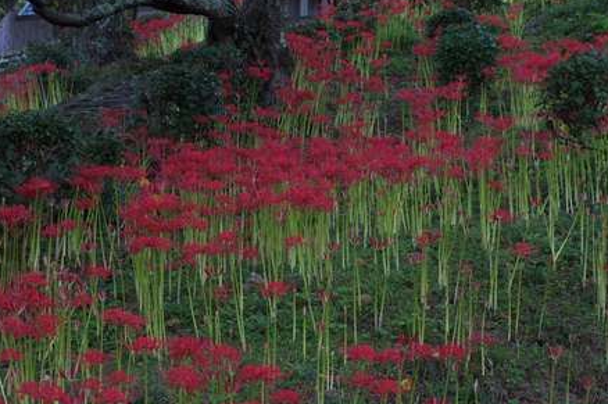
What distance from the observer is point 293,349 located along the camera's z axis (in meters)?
4.33

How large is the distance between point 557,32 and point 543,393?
8963 mm

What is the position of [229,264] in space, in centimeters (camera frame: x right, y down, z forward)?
(-59, 49, 555)

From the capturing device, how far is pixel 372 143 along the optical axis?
6.26m

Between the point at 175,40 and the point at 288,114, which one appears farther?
the point at 175,40

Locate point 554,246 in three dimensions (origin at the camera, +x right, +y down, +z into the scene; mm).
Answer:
(2001, 355, 5444)

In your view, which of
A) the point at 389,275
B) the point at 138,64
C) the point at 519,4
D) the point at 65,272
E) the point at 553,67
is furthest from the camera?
the point at 519,4

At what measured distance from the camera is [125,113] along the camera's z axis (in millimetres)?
8226

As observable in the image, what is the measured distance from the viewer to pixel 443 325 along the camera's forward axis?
447 centimetres

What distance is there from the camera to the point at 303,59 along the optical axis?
906 centimetres

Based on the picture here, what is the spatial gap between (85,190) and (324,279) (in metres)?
2.12

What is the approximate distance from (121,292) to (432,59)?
21.5 ft

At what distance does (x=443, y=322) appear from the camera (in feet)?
14.7

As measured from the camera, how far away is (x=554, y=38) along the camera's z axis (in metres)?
11.2

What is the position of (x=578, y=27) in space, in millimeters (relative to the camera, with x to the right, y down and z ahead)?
(4599, -2935, 11311)

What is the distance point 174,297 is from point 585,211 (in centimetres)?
331

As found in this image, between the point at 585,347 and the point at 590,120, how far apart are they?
2.61 m

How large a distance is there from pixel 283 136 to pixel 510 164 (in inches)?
103

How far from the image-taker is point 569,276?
200 inches

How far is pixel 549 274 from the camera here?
5.11 m

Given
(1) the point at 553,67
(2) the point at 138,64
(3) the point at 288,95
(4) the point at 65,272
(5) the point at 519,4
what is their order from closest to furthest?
(4) the point at 65,272, (1) the point at 553,67, (3) the point at 288,95, (2) the point at 138,64, (5) the point at 519,4

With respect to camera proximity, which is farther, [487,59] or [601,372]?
[487,59]

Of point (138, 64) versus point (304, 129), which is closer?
point (304, 129)
